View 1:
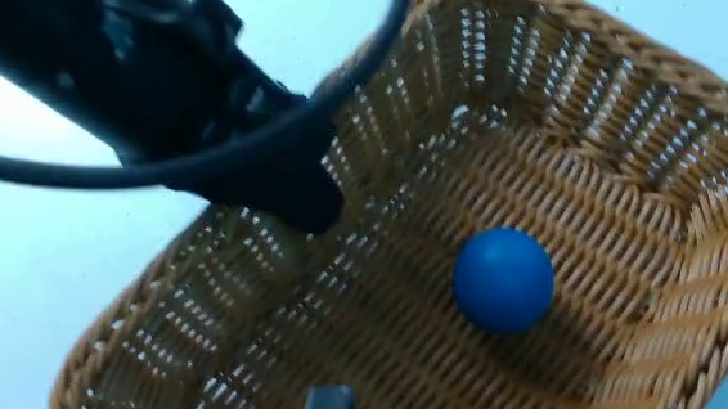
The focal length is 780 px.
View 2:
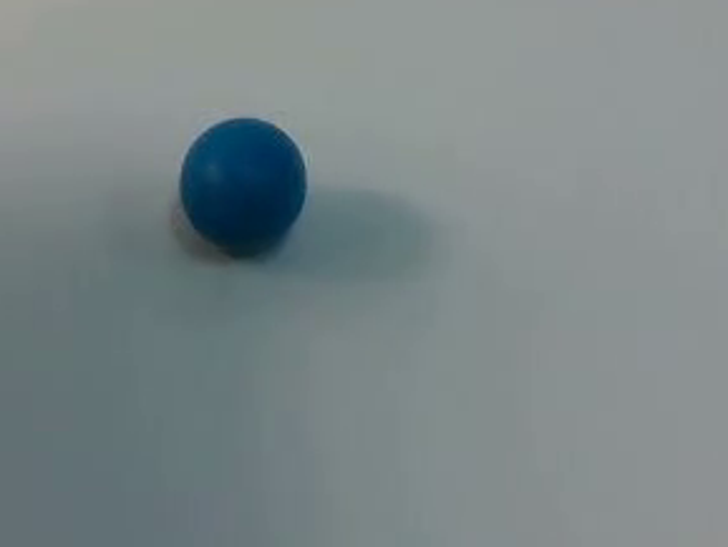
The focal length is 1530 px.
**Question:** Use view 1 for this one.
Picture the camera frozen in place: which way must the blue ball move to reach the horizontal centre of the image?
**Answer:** left

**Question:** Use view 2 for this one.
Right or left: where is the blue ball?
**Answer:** left

